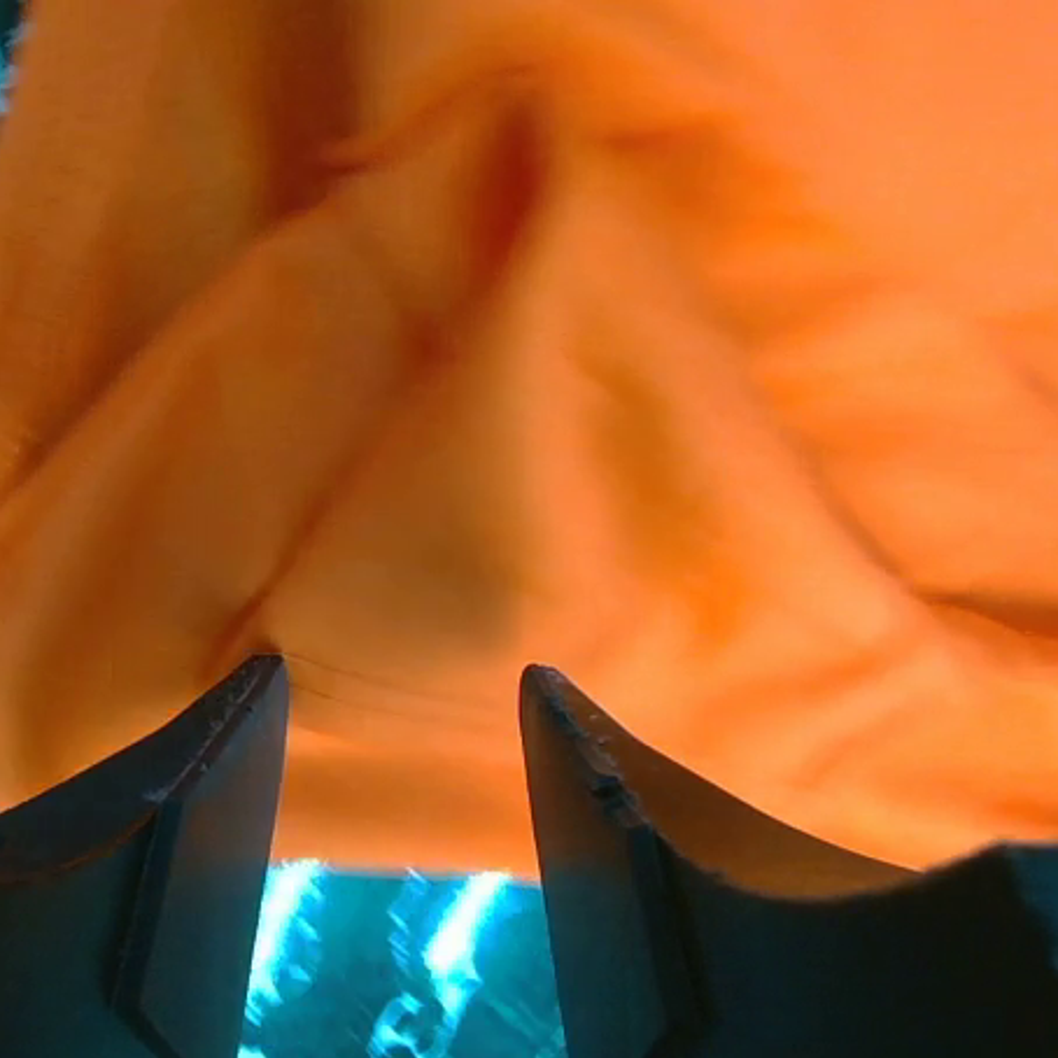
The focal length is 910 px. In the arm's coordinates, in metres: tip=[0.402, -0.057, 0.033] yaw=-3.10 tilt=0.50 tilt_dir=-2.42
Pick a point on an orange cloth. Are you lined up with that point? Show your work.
Orange cloth: pixel (676, 350)
Spot straight below the gripper: (381, 652)
Gap right in the image ≈ 0.052 m
Gap up in the image ≈ 0.048 m
Image right, in the arm's axes = (cos(yaw), sin(yaw)) = (cos(-3.10), sin(-3.10)) = (-0.999, -0.042)
Image up, in the arm's axes = (-sin(yaw), cos(yaw)) = (0.042, -0.999)
Move = gap right × image right + gap up × image up = 0.052 × (-0.999, -0.042) + 0.048 × (0.042, -0.999) = (-0.050, -0.050) m
New position = tip + move = (0.402, -0.057) + (-0.050, -0.050) = (0.352, -0.107) m
Length of the move = √((-0.050)² + (-0.050)²) = 0.071 m
Lined up (within 0.02 m)? 0.071 ≥ 0.02, so no
